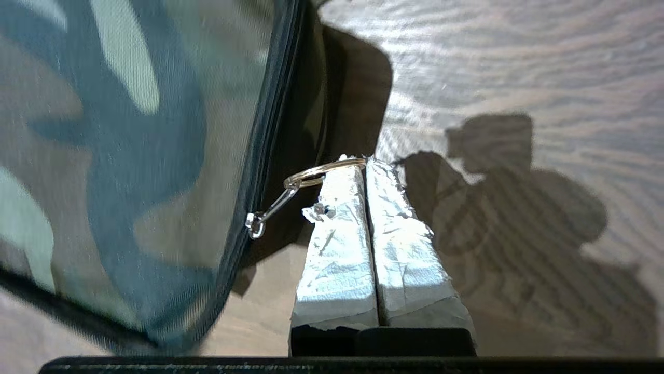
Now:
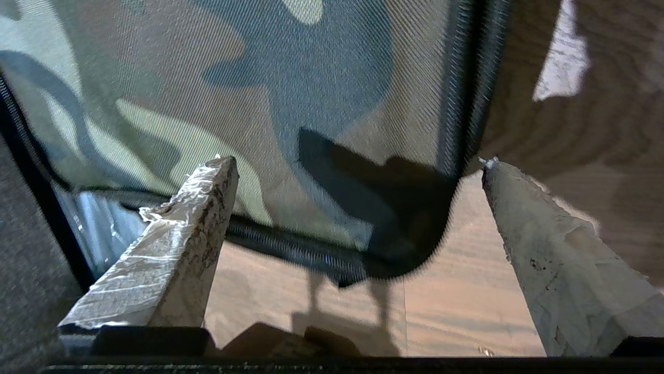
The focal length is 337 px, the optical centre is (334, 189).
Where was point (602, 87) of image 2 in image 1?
hidden
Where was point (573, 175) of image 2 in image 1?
hidden
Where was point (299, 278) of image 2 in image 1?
hidden
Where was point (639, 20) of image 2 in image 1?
[414, 177]
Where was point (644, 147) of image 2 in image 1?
hidden
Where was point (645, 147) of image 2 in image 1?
hidden
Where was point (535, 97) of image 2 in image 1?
hidden
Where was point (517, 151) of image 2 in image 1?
hidden
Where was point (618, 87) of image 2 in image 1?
hidden
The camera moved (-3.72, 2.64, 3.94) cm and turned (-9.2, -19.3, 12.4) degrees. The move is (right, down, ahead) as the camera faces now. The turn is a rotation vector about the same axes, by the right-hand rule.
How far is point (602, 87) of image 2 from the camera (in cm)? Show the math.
Same point in image 1: hidden, so can't triangulate
Depth by eye ≈ 22.7 cm
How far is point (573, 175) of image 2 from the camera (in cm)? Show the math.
Same point in image 1: hidden, so can't triangulate
Depth by eye ≈ 25.6 cm
